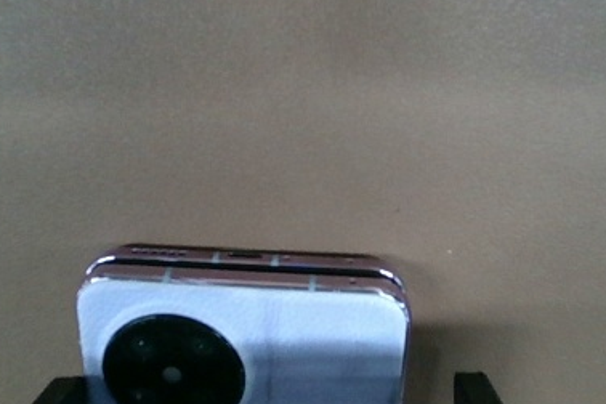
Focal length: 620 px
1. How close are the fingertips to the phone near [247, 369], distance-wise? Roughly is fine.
3 cm
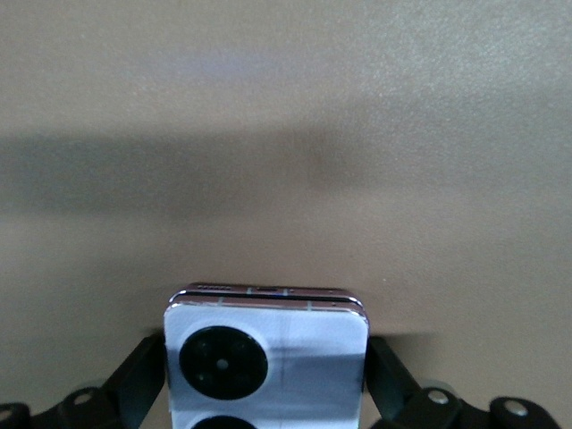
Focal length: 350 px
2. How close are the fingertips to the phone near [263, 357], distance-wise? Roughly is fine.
5 cm
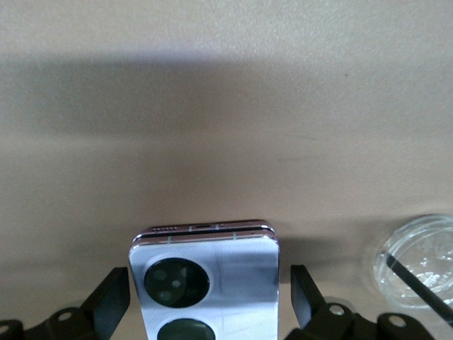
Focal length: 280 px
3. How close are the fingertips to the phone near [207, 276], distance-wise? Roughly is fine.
3 cm
